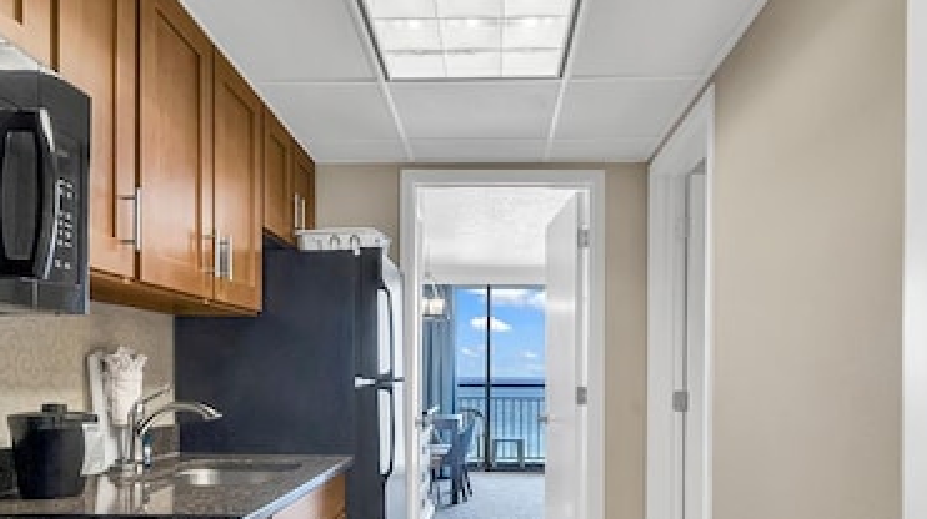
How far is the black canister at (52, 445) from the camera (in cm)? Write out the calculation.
Edge pixels: (52, 403), (52, 499)
Actual span ≈ 21.5 cm
Span in the image = 499 - 403 = 96 px
Focal length ≈ 760 px
Depth = focal length · actual span / span in the image = 760 · 21.5 / 96 = 170.2 cm
